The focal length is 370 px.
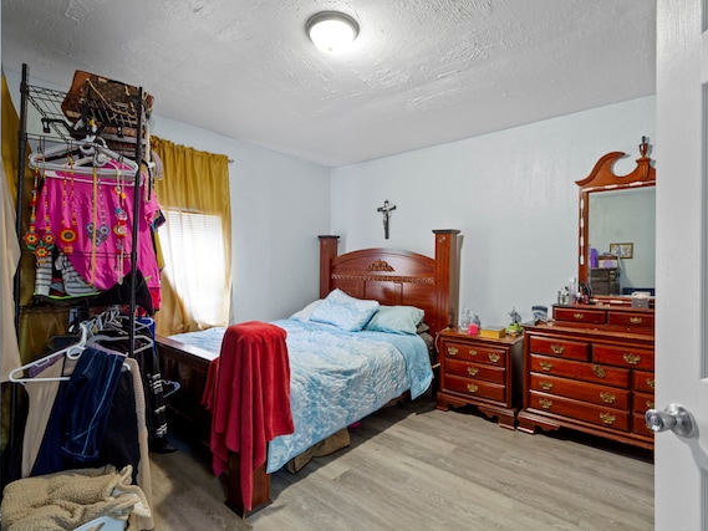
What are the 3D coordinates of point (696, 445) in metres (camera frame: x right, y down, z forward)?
(0.67, 0.36, 0.75)

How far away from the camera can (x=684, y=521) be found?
0.78 m

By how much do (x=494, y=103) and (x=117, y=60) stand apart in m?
2.54

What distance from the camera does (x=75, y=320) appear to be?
1.92 m

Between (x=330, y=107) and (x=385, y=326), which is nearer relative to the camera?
(x=330, y=107)

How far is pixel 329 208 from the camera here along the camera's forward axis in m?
4.69

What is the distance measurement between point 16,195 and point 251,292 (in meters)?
2.27

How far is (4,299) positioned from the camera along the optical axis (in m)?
1.37

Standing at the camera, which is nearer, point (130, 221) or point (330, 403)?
point (130, 221)

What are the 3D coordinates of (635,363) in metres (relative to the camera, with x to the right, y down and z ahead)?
(1.77, 0.62, 2.40)

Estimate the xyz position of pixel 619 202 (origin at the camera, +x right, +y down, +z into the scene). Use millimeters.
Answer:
(1974, -475, 2826)

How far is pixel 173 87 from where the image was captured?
2.48 meters

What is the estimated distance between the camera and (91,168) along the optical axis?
1.74 meters

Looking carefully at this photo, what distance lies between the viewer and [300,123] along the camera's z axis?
10.4 ft

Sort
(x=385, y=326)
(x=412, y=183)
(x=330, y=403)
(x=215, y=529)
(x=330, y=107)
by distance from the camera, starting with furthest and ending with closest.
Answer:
1. (x=412, y=183)
2. (x=385, y=326)
3. (x=330, y=107)
4. (x=330, y=403)
5. (x=215, y=529)

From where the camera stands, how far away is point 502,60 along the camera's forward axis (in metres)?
2.20

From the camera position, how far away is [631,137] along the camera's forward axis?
2783mm

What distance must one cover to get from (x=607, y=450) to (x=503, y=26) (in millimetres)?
2676

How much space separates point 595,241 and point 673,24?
2.43 metres

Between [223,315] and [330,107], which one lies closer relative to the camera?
[330,107]

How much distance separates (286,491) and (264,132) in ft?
9.37

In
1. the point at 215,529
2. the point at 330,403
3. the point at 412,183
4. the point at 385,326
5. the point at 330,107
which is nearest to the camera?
the point at 215,529

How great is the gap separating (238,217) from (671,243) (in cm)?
337
